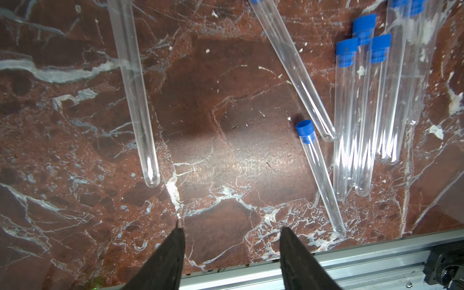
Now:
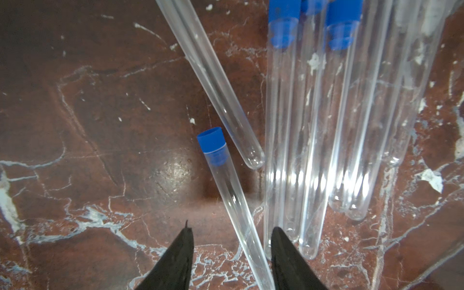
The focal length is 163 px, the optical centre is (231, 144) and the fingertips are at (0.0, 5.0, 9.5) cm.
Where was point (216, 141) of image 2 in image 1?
[311, 128]
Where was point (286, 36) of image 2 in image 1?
[349, 62]
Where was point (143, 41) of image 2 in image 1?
[263, 75]
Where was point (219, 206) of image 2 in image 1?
[304, 171]
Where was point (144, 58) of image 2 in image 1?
[263, 85]
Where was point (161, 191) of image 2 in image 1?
[268, 167]
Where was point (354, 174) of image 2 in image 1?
[390, 136]
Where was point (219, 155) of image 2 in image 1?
[309, 137]
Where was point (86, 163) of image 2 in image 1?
[224, 156]
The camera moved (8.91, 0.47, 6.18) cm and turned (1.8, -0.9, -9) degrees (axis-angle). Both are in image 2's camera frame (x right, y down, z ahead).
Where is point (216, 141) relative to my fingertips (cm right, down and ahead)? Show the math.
Same point in image 1: (311, 128)
Lens distortion: small
With the camera's turn undone = (311, 128) rotated by (-1.8, 0.9, 9) degrees = (315, 146)
Parallax in x = 315 - 216 = 99 px
Pixels from centre = 315 - 231 = 84 px
Depth = (focal length * move right - pixels from centre * move ahead) / parallax = (163 * 8.91 - 84 * 6.18) / 99 = (1452.33 - 519.12) / 99 = 933.21 / 99 = 9.4 cm
Right of the camera = (x - centre x) * depth / focal length = (216 - 231) * 9.4 / 163 = -0.9 cm
Down from the camera = (y - centre y) * depth / focal length = (141 - 144) * 9.4 / 163 = -0.2 cm
Offset = (right, down, depth) - fingertips = (-0.9, -0.2, 9.4) - (0.0, 5.0, 9.5) = (-0.9, -5.2, -0.1) cm
Between the fingers? no
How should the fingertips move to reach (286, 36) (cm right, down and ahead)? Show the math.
Same point in image 1: (349, 62)
Lens distortion: small
With the camera's turn undone = (349, 62) rotated by (-1.8, 0.9, 9) degrees = (362, 87)
Parallax in x = 362 - 286 = 76 px
Pixels from centre = 362 - 231 = 131 px
Depth = (focal length * move right - pixels from centre * move ahead) / parallax = (163 * 8.91 - 131 * 6.18) / 76 = (1452.33 - 809.58) / 76 = 642.75 / 76 = 8.5 cm
Right of the camera ≈ 2.9 cm
Down from the camera ≈ -5.2 cm
Offset = (right, down, depth) - fingertips = (2.9, -5.2, 8.5) - (0.0, 5.0, 9.5) = (2.9, -10.2, -1.0) cm
Between the fingers? no
